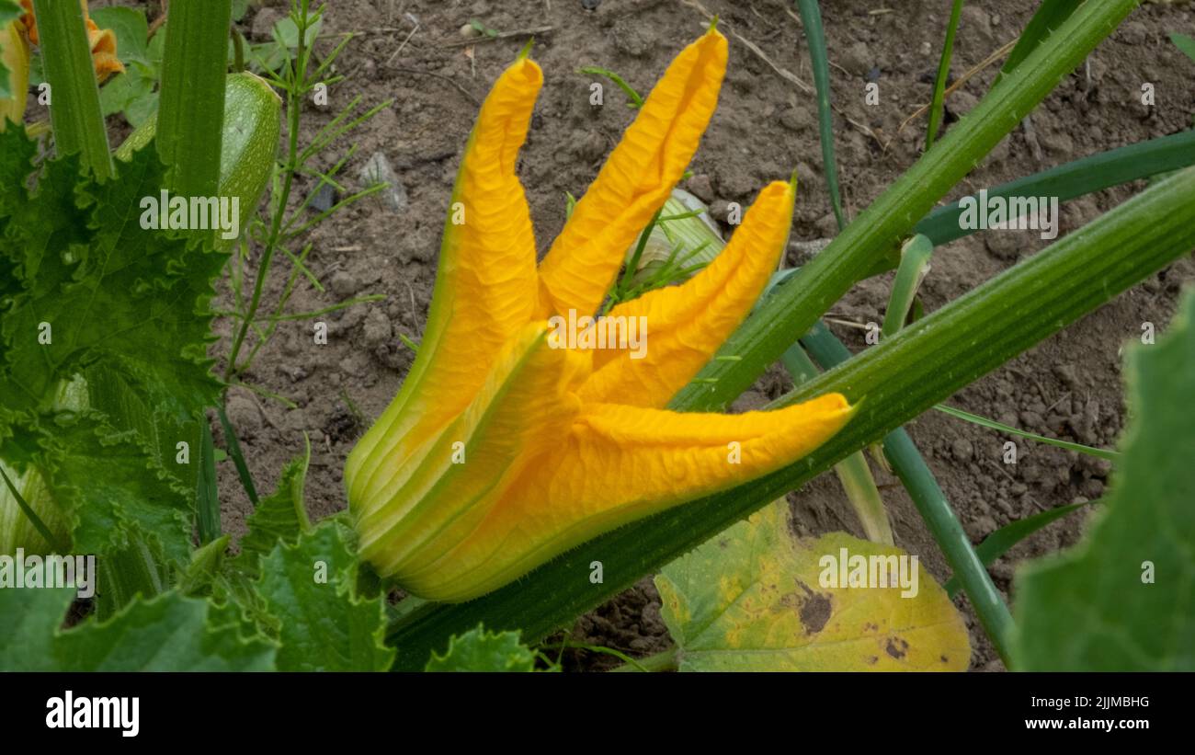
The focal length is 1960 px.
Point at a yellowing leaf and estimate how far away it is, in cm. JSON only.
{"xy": [800, 613], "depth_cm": 55.2}
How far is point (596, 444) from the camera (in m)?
0.43
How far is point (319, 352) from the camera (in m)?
0.65
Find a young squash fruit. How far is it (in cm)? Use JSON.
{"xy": [237, 142], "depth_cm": 58.5}
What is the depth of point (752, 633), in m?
0.54
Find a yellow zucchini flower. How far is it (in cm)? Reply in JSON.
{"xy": [550, 392], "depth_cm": 41.2}
